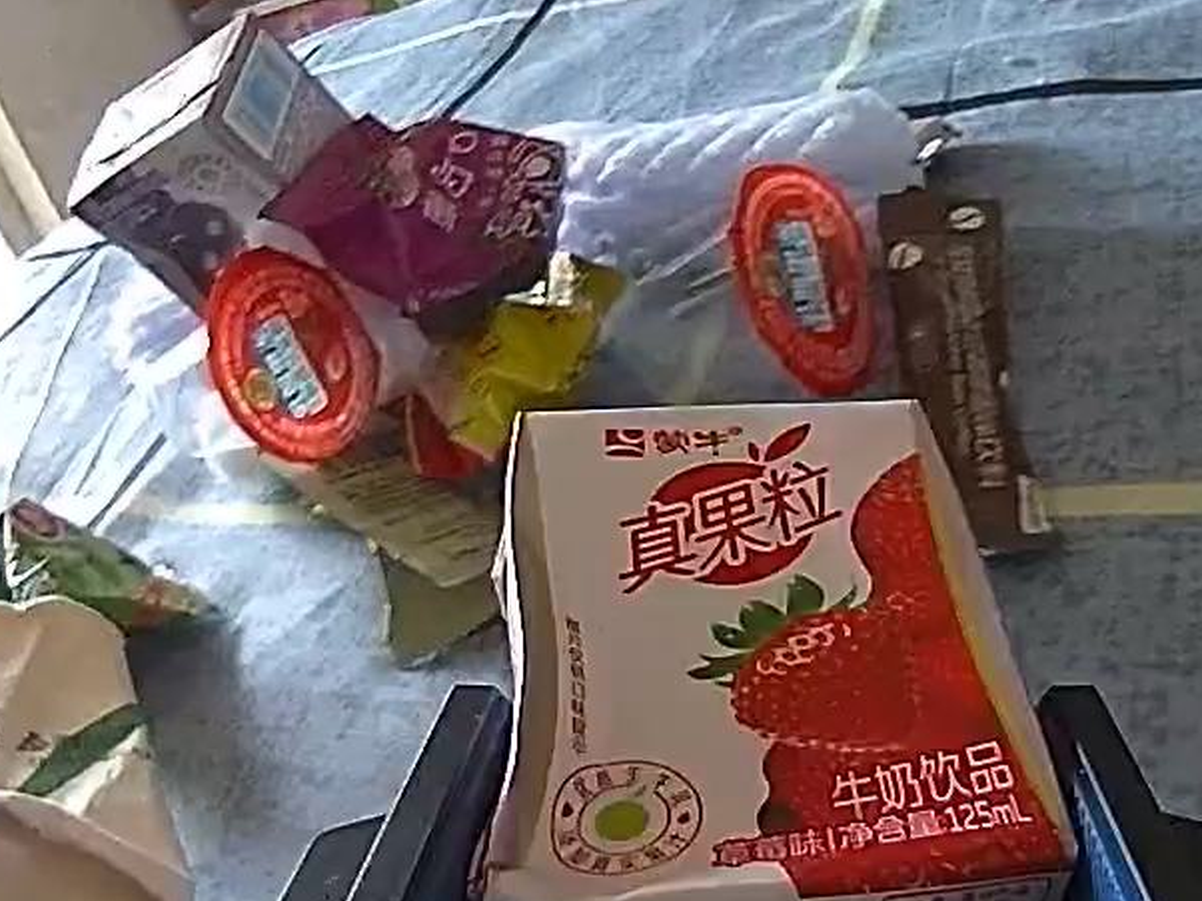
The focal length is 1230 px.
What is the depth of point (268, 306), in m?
0.245
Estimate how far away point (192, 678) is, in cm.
23.9
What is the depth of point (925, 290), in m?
0.238
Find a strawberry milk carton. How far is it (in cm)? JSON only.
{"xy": [787, 824], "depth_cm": 10.0}
